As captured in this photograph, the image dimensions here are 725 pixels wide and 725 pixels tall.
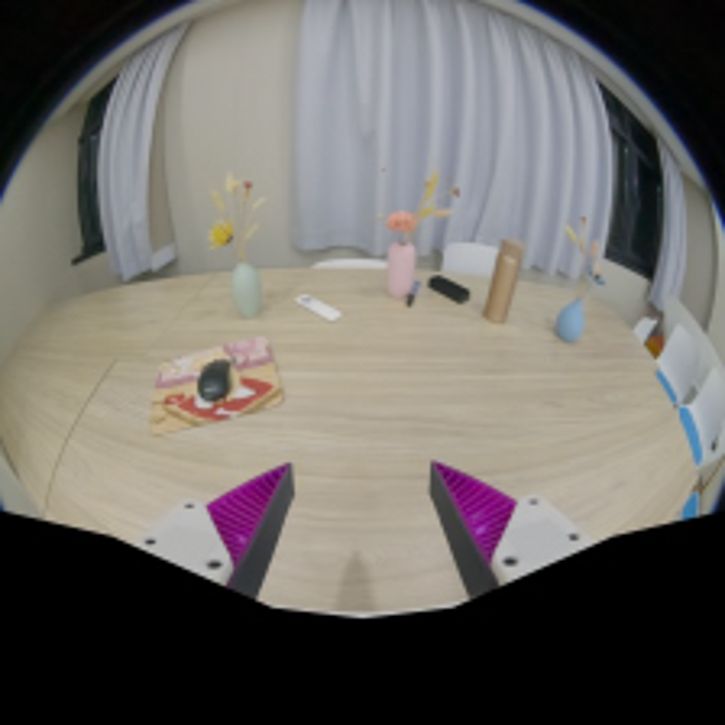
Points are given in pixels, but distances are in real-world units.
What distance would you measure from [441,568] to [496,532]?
0.808 feet

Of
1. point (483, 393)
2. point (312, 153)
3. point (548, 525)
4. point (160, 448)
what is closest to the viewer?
point (548, 525)

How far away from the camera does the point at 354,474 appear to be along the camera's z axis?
0.35 metres

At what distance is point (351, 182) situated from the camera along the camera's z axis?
101.9 cm

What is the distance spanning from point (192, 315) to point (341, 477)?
593 mm

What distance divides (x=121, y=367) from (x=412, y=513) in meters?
0.68

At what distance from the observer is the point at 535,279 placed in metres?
1.34

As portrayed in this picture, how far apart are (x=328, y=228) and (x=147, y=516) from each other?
122.3 cm

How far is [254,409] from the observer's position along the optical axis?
427 millimetres

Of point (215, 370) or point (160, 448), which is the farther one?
point (215, 370)

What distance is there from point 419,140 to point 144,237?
1295mm

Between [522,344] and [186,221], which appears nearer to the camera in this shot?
[522,344]

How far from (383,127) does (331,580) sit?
4.082 feet

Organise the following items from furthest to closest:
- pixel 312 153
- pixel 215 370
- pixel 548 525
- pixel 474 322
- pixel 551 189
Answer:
pixel 551 189 → pixel 312 153 → pixel 474 322 → pixel 215 370 → pixel 548 525

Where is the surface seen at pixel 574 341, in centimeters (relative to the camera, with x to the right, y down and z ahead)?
(56.9, -5.4, 60.3)

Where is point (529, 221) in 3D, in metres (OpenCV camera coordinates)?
(0.800, -0.673, 1.064)

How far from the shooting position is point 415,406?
1.484 ft

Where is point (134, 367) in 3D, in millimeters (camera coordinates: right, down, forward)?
(-522, 13, 486)

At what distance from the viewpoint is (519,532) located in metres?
0.07

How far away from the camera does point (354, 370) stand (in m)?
0.51

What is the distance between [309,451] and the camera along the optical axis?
0.38 m

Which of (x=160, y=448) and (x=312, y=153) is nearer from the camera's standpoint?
(x=160, y=448)

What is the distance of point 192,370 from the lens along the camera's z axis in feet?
1.60
